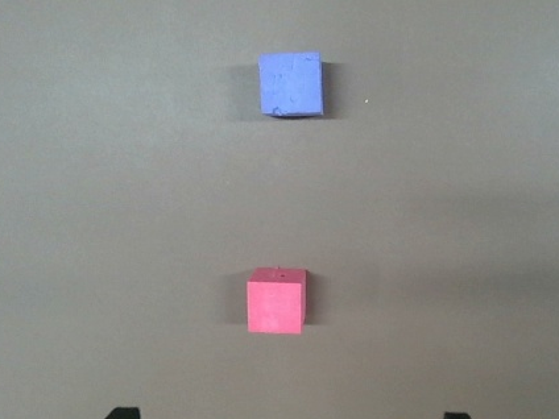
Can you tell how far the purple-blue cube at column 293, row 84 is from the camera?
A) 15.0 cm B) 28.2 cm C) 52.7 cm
C)
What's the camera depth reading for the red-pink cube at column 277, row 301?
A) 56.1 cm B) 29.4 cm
A)
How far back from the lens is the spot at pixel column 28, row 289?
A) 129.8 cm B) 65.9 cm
B)
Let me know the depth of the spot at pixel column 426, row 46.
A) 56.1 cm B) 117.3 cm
A)
